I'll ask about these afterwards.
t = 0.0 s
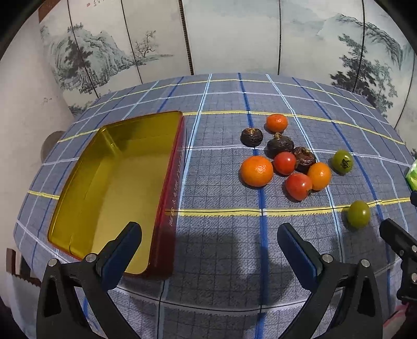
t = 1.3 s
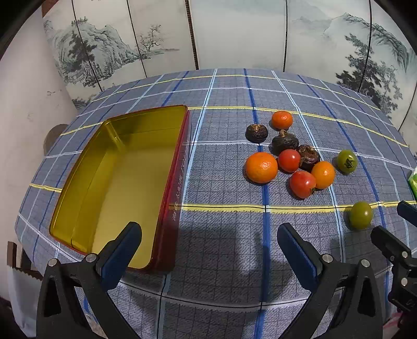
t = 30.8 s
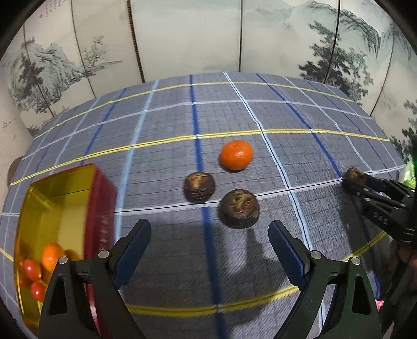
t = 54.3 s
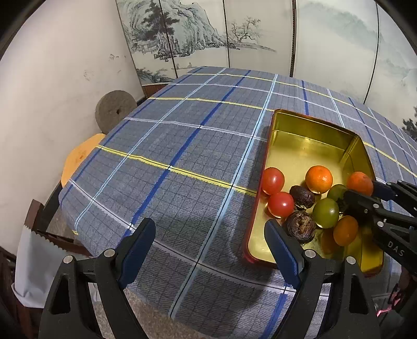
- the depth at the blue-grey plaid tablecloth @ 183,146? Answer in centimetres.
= 27.4
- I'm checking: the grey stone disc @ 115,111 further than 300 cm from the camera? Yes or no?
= no
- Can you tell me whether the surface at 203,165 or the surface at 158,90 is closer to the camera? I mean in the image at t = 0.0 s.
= surface at 203,165
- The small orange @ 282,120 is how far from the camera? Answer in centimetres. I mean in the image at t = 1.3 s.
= 23.5
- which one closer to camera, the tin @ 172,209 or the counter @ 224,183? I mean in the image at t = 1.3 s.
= tin
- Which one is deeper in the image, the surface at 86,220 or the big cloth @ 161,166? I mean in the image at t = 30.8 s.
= big cloth @ 161,166
